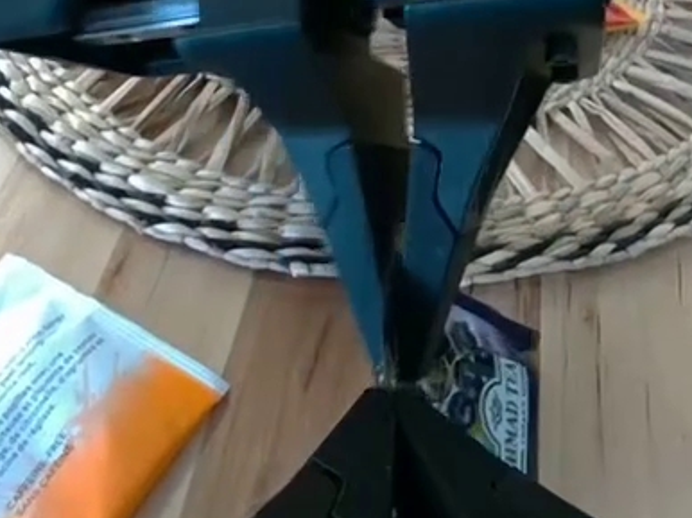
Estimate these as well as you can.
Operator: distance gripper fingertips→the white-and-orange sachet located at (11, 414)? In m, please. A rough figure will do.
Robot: 0.10
